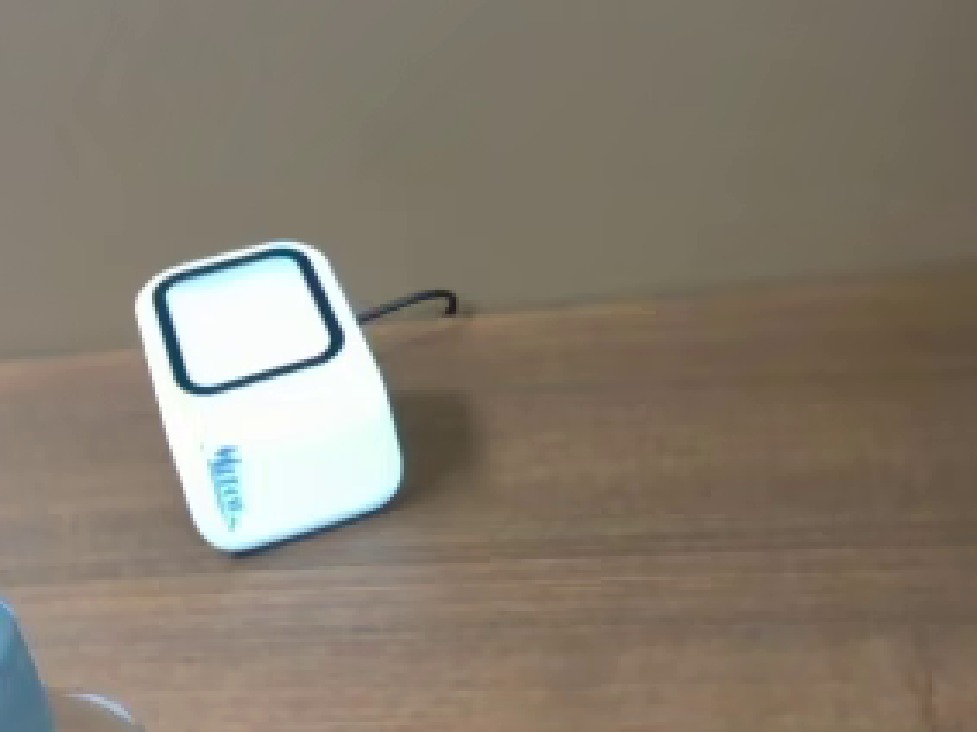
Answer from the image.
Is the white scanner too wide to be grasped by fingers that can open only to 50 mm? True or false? True.
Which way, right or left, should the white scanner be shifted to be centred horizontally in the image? Right.
